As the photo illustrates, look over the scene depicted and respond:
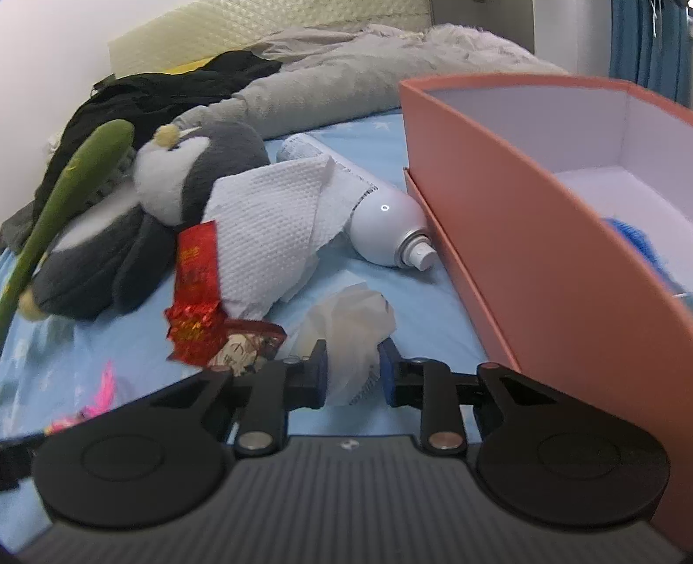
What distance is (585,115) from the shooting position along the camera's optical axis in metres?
0.254

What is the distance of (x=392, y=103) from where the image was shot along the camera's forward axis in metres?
0.476

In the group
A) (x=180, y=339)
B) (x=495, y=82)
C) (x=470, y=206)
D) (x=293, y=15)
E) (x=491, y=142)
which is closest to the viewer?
(x=491, y=142)

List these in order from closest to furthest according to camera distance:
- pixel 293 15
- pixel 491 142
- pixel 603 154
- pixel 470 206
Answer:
pixel 491 142
pixel 470 206
pixel 603 154
pixel 293 15

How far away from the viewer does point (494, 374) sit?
83mm

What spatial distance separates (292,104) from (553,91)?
0.375m

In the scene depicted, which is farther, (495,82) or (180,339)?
(495,82)

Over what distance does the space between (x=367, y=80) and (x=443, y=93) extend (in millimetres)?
265

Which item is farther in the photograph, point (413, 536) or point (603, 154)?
point (603, 154)

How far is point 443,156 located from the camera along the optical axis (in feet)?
0.611

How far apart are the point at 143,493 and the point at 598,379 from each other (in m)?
0.118

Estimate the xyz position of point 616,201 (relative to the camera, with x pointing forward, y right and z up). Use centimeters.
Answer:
(25.0, 28.9, 8.3)

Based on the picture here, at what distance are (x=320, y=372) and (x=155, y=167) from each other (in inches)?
10.58

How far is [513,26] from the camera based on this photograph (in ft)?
3.986

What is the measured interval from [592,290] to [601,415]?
0.039 m

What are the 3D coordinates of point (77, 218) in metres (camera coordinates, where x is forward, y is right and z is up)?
(0.237, -0.267, 0.059)

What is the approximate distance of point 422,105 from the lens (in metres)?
0.198

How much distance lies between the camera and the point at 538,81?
0.770 ft

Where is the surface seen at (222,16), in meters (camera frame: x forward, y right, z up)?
(1.185, -0.658, 1.374)

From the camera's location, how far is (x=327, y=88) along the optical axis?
45.0cm

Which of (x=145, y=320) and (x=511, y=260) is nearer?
(x=511, y=260)

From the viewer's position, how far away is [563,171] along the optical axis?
0.986 feet

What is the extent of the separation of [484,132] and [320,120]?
0.418 m
